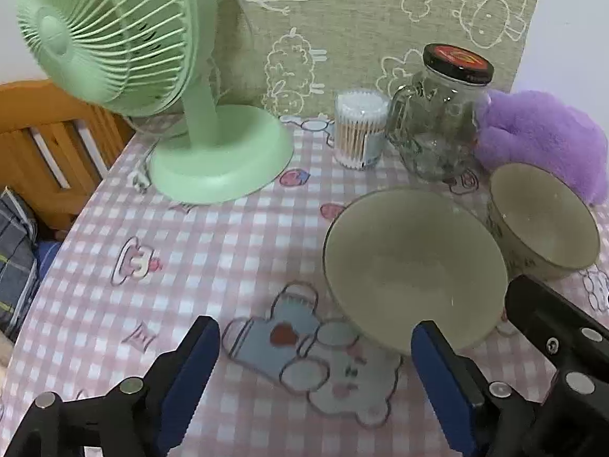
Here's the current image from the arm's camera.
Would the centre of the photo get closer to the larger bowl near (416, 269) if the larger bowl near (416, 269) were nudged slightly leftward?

Yes

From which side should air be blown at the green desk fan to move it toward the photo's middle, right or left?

Left

